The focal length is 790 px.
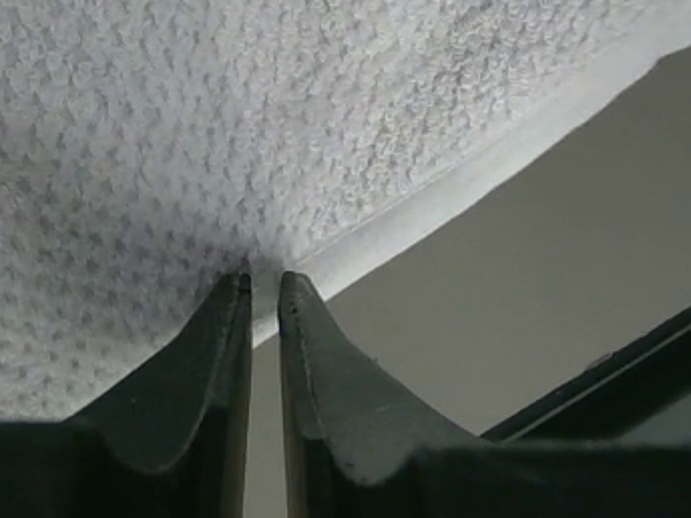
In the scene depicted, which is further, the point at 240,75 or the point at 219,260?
the point at 219,260

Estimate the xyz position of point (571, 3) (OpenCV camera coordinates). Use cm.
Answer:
(4.3, -4.9, 15.3)

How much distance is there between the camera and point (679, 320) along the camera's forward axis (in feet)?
0.849

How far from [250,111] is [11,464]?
0.107 meters

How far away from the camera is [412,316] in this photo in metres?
0.186

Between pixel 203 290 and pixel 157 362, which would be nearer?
pixel 157 362

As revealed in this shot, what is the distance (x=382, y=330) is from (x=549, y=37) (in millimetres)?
73

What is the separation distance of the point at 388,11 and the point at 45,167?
2.55 inches

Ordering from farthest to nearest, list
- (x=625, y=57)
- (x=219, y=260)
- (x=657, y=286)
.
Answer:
(x=657, y=286) → (x=625, y=57) → (x=219, y=260)

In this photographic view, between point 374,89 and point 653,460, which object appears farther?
point 374,89

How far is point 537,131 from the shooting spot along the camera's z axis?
0.171 metres

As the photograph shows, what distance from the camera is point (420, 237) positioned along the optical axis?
17.3 centimetres

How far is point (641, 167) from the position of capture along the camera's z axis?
0.663 feet

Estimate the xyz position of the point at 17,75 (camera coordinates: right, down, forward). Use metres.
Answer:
(-0.049, -0.027, 0.111)

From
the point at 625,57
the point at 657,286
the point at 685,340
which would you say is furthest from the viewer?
the point at 685,340

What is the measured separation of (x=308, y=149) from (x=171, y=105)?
0.094 feet

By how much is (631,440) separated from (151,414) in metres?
0.227

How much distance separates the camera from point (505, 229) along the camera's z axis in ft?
0.614

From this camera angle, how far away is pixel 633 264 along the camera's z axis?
223 mm

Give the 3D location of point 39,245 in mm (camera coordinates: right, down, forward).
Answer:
(-52, -2, 128)

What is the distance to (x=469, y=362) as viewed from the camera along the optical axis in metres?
0.207

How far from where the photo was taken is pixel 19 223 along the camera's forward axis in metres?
0.124

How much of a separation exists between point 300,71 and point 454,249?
6.5cm
